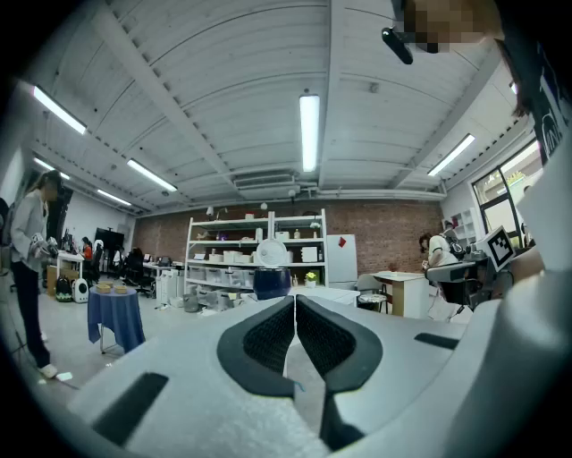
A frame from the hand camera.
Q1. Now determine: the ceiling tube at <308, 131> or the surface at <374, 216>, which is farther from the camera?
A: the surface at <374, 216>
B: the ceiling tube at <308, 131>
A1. A

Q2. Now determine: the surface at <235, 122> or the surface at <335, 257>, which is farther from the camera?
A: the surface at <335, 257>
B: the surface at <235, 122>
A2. A

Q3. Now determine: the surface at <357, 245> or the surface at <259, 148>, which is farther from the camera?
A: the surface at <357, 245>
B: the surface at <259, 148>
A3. A

